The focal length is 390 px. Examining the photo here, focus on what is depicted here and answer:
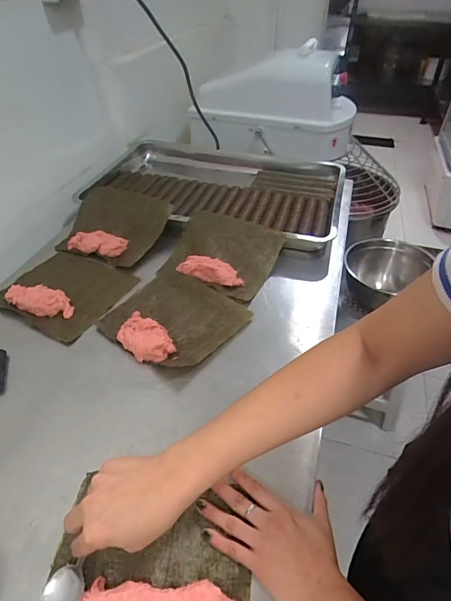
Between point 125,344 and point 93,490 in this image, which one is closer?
point 93,490

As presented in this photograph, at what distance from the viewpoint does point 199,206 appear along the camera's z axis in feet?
3.02

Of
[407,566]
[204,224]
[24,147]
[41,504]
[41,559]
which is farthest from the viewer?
[24,147]

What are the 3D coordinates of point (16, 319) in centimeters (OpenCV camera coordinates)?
(-34.6, 3.1, 64.7)

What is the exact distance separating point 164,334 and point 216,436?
276 millimetres

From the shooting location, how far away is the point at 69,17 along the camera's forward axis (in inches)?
33.92

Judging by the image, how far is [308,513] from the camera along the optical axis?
0.43m

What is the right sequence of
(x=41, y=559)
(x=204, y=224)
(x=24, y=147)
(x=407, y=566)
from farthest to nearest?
(x=24, y=147), (x=204, y=224), (x=41, y=559), (x=407, y=566)

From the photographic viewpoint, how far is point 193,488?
333 mm

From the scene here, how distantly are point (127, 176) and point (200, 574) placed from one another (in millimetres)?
885

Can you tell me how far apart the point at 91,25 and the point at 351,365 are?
3.261 ft

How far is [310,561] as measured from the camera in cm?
37.2

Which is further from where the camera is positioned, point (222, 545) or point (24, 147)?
point (24, 147)

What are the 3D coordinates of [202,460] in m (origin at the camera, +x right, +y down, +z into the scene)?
(-0.020, 0.138, 0.338)

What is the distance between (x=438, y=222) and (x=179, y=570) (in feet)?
6.97

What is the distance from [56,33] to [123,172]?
1.027 feet

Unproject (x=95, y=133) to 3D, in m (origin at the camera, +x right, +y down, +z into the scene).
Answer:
(-0.348, -0.448, 1.045)

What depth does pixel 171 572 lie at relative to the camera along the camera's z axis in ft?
1.26

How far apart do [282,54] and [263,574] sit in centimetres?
128.3

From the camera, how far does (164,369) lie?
55.1 centimetres

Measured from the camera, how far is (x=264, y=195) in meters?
0.92

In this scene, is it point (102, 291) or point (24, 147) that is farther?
point (24, 147)

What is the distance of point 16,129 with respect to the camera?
0.88m
